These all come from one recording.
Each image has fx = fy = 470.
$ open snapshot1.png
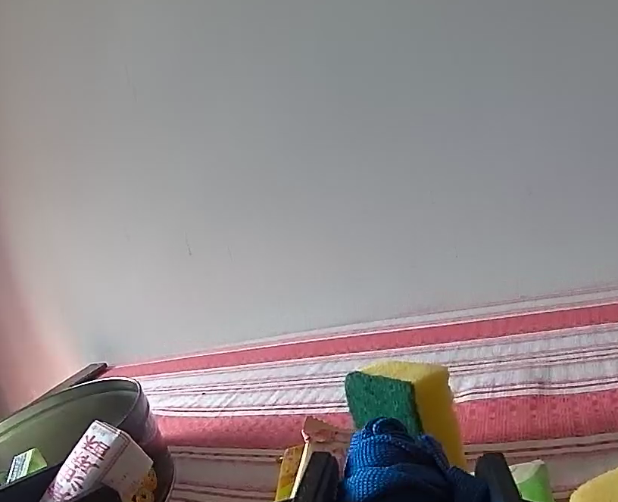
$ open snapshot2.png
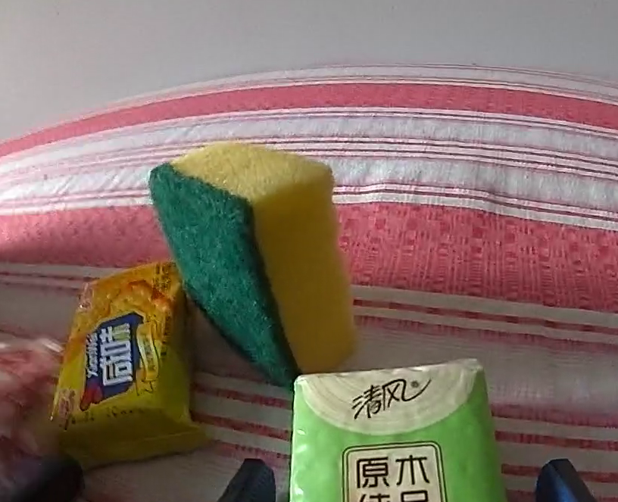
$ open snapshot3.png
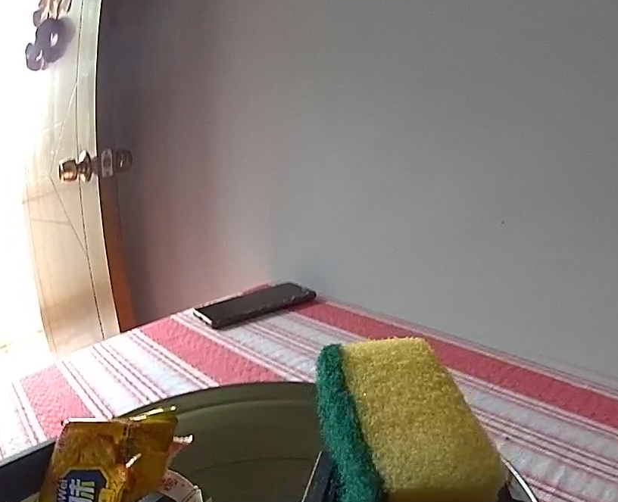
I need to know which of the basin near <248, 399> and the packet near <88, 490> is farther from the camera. The basin.
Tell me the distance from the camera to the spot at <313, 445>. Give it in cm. 24.9 cm.
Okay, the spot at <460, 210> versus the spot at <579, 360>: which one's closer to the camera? The spot at <579, 360>.
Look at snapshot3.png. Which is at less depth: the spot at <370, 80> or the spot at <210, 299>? The spot at <370, 80>.
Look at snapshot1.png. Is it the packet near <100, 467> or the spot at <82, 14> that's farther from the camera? The spot at <82, 14>.
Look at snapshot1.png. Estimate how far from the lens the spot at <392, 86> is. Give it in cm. 49.0 cm.
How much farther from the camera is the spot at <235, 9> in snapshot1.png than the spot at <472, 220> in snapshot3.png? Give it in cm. 9.2 cm.
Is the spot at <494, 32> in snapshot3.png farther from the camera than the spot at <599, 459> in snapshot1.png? Yep.
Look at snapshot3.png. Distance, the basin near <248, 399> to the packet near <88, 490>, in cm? 12.2 cm.
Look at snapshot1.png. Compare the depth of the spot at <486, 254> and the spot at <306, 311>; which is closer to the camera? The spot at <486, 254>.
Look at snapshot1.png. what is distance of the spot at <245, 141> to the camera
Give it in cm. 57.6 cm.
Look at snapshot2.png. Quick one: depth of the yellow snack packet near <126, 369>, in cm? 13.3 cm.
